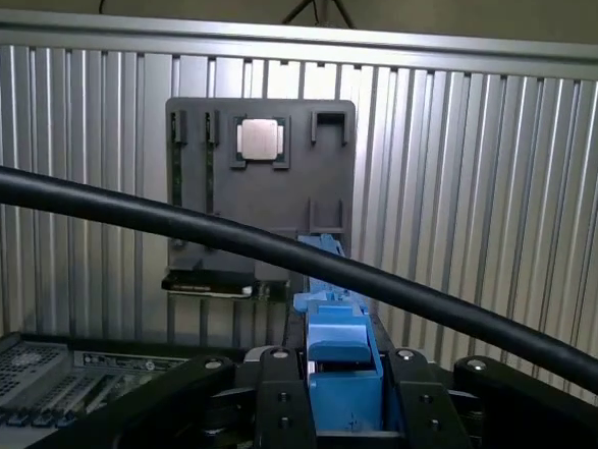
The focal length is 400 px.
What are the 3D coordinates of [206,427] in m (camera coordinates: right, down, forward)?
(-0.023, 0.050, 0.098)

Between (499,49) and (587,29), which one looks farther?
(587,29)

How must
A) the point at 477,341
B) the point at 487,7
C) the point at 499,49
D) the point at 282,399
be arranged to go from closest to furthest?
the point at 282,399 < the point at 499,49 < the point at 477,341 < the point at 487,7

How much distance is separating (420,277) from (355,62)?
0.826ft

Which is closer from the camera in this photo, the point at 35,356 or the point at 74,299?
the point at 35,356

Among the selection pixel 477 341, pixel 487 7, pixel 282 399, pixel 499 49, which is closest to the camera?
pixel 282 399

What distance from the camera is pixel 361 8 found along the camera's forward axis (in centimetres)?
128.1

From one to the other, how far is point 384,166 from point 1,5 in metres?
1.465

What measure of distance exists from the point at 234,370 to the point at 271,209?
0.344 metres

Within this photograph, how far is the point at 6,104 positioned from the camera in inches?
17.54

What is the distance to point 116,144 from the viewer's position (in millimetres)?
449

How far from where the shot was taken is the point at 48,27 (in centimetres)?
43.4

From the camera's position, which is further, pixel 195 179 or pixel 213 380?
pixel 195 179

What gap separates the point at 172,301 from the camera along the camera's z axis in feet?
1.553

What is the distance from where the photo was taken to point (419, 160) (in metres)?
0.449

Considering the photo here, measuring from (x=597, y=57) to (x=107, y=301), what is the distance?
24.35 inches

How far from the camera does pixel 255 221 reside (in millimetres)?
448

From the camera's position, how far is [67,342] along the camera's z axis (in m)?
0.469

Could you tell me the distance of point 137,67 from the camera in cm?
43.8

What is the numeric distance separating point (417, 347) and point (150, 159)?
0.377 m

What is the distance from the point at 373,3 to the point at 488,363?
1.407 m

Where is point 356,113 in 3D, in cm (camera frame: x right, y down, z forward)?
(6.3, -12.2, 43.9)

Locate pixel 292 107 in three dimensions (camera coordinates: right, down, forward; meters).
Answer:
(-0.007, -0.127, 0.433)
